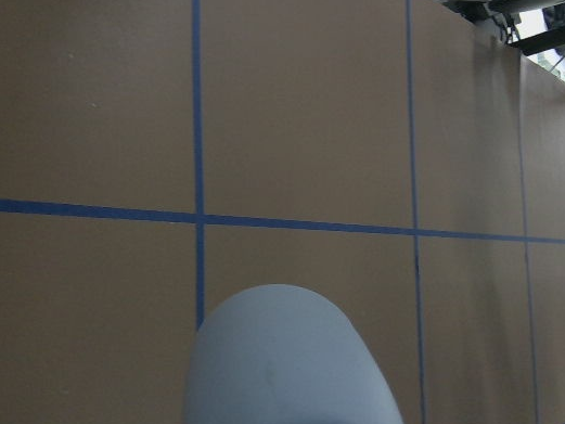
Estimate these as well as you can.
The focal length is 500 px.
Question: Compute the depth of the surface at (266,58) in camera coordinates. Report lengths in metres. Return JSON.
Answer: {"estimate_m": 0.59}

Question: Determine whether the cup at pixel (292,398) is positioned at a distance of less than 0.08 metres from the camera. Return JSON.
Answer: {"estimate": false}

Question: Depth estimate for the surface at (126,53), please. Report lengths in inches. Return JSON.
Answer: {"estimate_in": 19}

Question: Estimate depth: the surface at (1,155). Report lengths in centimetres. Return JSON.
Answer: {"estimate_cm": 40}

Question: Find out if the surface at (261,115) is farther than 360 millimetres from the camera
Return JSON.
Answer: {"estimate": true}

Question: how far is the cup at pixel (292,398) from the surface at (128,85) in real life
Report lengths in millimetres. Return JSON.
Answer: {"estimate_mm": 404}

